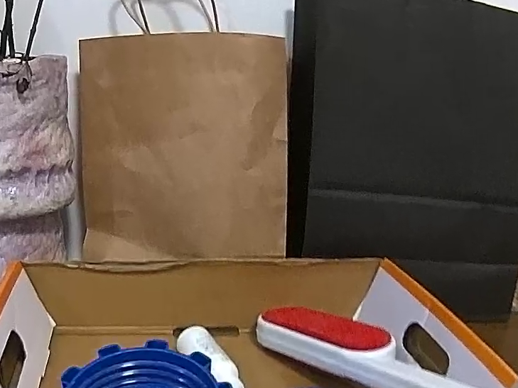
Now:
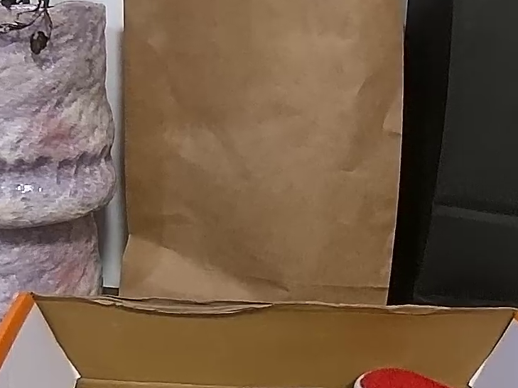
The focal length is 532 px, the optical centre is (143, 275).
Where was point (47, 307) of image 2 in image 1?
[32, 271]
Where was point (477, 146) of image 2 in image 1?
[339, 144]
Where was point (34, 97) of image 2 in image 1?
[19, 124]
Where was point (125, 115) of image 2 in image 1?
[81, 138]
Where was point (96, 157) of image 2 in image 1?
[62, 168]
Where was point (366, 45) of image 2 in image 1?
[257, 77]
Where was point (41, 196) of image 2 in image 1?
[24, 196]
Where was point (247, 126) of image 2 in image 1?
[171, 141]
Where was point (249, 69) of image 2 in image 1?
[172, 100]
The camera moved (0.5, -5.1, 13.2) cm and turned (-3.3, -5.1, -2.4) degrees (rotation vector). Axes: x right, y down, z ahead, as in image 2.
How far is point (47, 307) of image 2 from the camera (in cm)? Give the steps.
Match in image 1: (32, 271)
Lens distortion: small
Without the rotation = (32, 271) rotated by (3.3, 5.1, 2.4) degrees = (81, 237)
Shift in y = 237 - 307 = -70 px
Pixels from centre = 237 - 275 = -38 px
Depth = (focal length * move down - pixels from centre * move ahead) / shift = (532 * (-5.1) - (-38) * 13.2) / (-70) = (-2713.2 - (-501.6)) / (-70) = -2211.6 / (-70) = 31.6 cm
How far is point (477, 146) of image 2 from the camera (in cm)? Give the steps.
Match in image 1: (339, 144)
Lens distortion: too large to triangulate
Depth: about 28.5 cm
